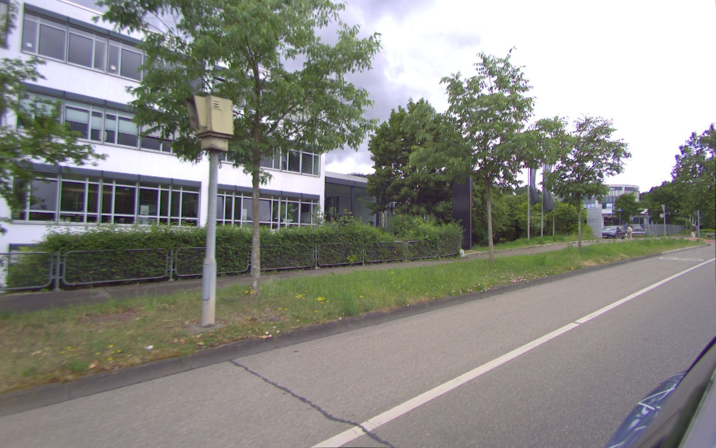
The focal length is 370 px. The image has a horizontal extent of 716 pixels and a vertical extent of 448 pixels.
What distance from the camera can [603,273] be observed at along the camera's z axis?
37.8 ft

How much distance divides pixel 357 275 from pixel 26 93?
21.5 feet

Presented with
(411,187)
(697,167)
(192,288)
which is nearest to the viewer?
(192,288)

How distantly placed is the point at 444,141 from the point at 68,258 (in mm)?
11068

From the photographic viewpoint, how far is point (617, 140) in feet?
52.4

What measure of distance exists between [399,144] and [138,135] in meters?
18.7

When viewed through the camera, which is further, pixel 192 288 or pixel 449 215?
pixel 449 215

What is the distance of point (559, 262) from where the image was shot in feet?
39.0

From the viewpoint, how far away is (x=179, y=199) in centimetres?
2731

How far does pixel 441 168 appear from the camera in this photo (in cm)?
1302

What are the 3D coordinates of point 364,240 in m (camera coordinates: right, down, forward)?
(0.47, 0.82, 15.30)

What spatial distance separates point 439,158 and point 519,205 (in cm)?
2637

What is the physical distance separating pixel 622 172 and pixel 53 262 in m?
21.3

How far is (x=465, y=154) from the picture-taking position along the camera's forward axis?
12.1m

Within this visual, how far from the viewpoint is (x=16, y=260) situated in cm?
849

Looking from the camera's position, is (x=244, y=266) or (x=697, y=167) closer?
(x=244, y=266)

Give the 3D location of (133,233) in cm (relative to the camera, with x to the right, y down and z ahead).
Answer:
(-591, 37, 996)

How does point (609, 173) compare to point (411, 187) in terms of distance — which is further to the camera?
point (411, 187)

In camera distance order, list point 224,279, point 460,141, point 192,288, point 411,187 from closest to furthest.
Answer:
point 192,288, point 224,279, point 460,141, point 411,187

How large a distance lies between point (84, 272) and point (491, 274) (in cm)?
1027

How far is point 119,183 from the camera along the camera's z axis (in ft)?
77.1

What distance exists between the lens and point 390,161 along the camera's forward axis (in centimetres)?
2468

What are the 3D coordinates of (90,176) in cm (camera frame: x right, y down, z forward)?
(-1371, -218, 1934)
